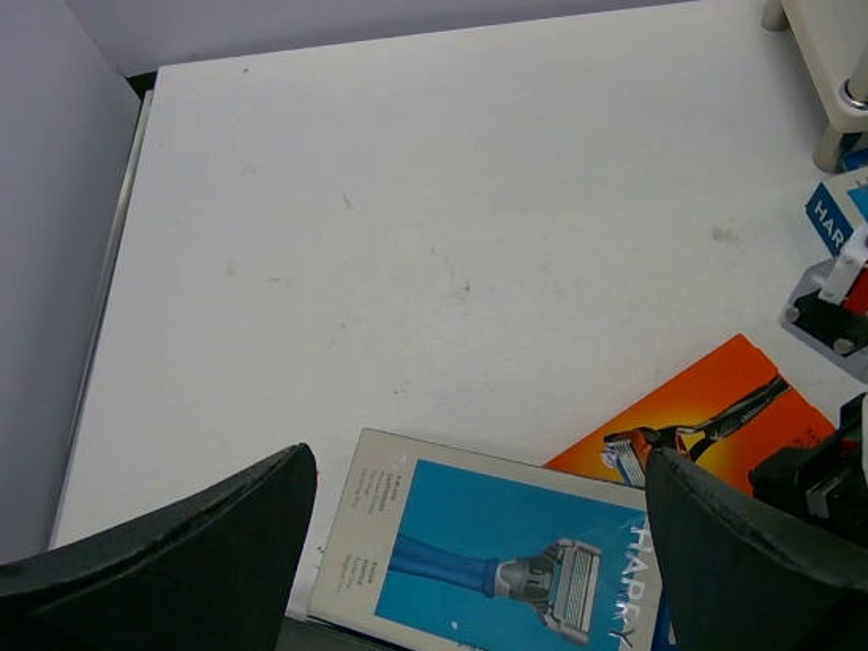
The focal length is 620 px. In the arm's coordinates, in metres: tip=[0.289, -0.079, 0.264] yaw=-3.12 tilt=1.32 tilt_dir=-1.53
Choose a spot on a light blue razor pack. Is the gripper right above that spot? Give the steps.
Light blue razor pack: pixel (490, 569)
Where the gripper would land: (526, 576)
Error right in the image: about -0.019 m
Error up in the image: about 0.004 m
Image right, in the arm's axes = (cos(yaw), sin(yaw)) = (cos(-3.12), sin(-3.12)) = (-1.000, -0.022)
Image up, in the arm's axes = (-sin(yaw), cos(yaw)) = (0.022, -1.000)
Move = error right * image right + error up * image up = -0.019 * (-1.000, -0.022) + 0.004 * (0.022, -1.000) = (0.019, -0.004) m
New position = tip + move = (0.289, -0.079) + (0.019, -0.004) = (0.308, -0.083) m
Distance to move = sqrt(0.019^2 + (-0.004)^2) = 0.019 m
Lined up (within 0.02 m)? 0.019 < 0.02, so yes
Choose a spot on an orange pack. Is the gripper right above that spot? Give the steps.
Orange pack: pixel (715, 414)
Where the gripper would land: (526, 576)
Error right in the image: about 0.116 m
Error up in the image: about 0.099 m
Image right, in the arm's axes = (cos(yaw), sin(yaw)) = (cos(-3.12), sin(-3.12)) = (-1.000, -0.022)
Image up, in the arm's axes = (-sin(yaw), cos(yaw)) = (0.022, -1.000)
Move = error right * image right + error up * image up = 0.116 * (-1.000, -0.022) + 0.099 * (0.022, -1.000) = (-0.114, -0.102) m
New position = tip + move = (0.289, -0.079) + (-0.114, -0.102) = (0.175, -0.181) m
Distance to move = sqrt((-0.114)^2 + (-0.102)^2) = 0.153 m
Lined up (within 0.02 m)? 0.153 >= 0.02, so no
